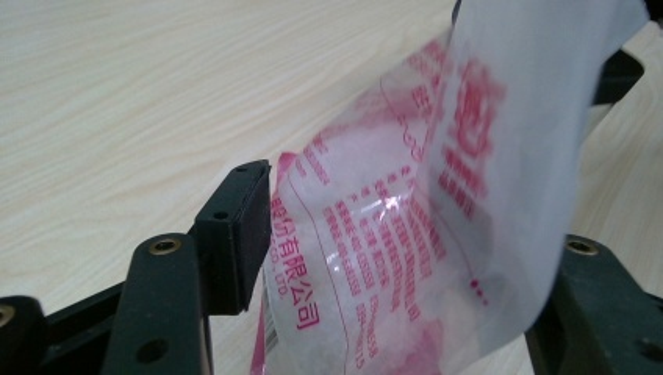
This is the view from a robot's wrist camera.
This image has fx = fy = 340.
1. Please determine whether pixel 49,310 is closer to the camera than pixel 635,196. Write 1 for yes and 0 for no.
1
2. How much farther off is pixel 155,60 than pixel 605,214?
8.0 cm
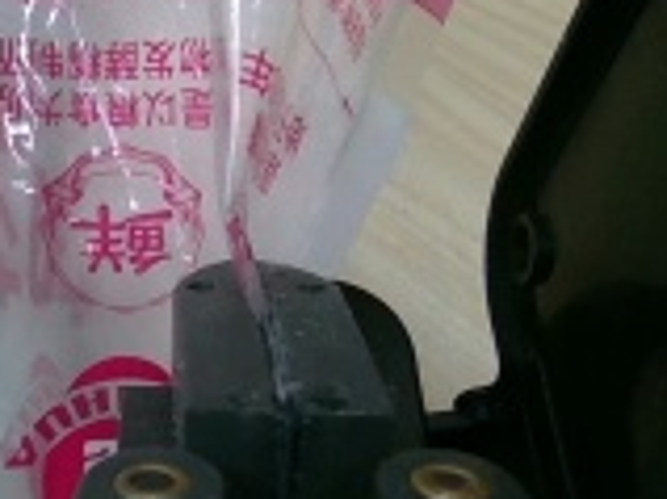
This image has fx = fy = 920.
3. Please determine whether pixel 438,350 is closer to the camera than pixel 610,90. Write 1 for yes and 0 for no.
0
